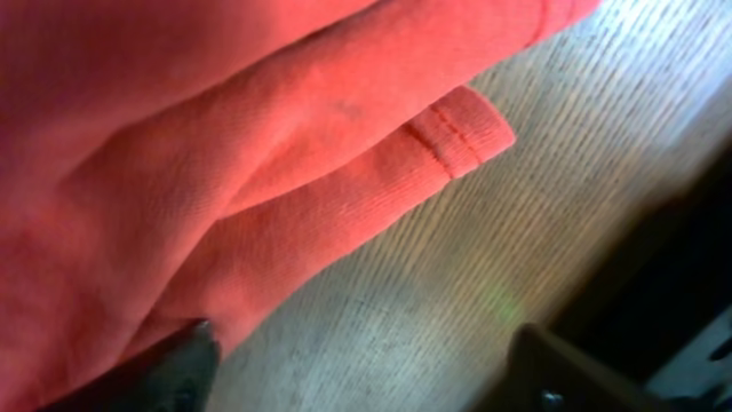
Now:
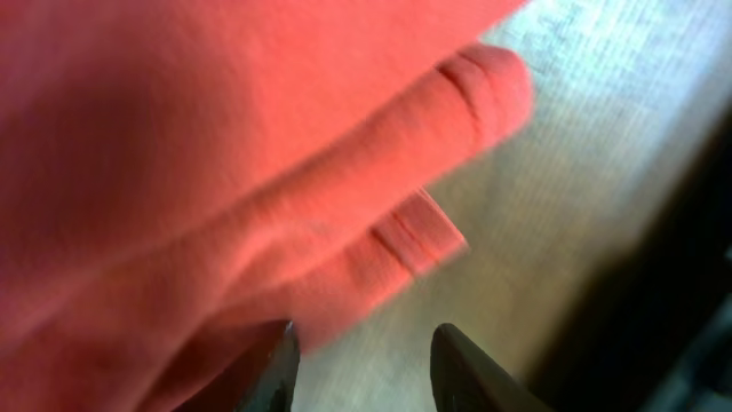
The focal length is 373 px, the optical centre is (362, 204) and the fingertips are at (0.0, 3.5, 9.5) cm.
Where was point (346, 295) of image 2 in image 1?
[372, 197]
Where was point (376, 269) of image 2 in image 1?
[409, 169]
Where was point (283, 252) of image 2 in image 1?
[308, 141]
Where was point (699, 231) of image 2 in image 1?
out of view
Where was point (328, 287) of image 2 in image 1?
[352, 187]
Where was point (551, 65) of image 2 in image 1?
out of view
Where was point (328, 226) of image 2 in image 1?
[363, 108]
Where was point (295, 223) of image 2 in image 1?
[326, 103]
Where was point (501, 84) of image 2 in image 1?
out of view
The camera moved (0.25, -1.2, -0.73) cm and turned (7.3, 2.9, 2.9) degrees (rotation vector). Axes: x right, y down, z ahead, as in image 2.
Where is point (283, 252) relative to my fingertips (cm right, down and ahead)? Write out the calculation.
Same point in image 1: (308, 141)
Lens distortion: small
With the camera's turn undone = (308, 141) rotated by (-7.3, -2.9, -2.9) degrees = (287, 192)
Shift in y = 192 − 252 = -60 px
Pixels from centre = 192 − 204 = -12 px
Depth = (focal length × move down − pixels from centre × move ahead) / shift = (373 × (-1.2) − (-12) × (-0.73)) / (-60) = (-447.6 − 8.76) / (-60) = -456.36 / (-60) = 7.6 cm
Right of the camera = (x − centre x) × depth / focal length = (283 − 362) × 7.6 / 373 = -1.6 cm
Down from the camera = (y − centre y) × depth / focal length = (252 − 204) × 7.6 / 373 = 1.0 cm
Offset = (right, down, depth) − fingertips = (-1.6, 1.0, 7.6) − (0.0, 3.5, 9.5) = (-1.6, -2.5, -1.9) cm
Between the fingers? no
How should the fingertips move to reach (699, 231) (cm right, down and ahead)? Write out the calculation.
Same point in image 1: out of view, so can't triangulate
Depth ≈ 12.3 cm
Right of the camera ≈ 11.3 cm
Down from the camera ≈ 0.9 cm
Offset = (right, down, depth) − fingertips = (11.3, 0.9, 12.3) − (0.0, 3.5, 9.5) = (11.3, -2.6, 2.8) cm
Between the fingers? no
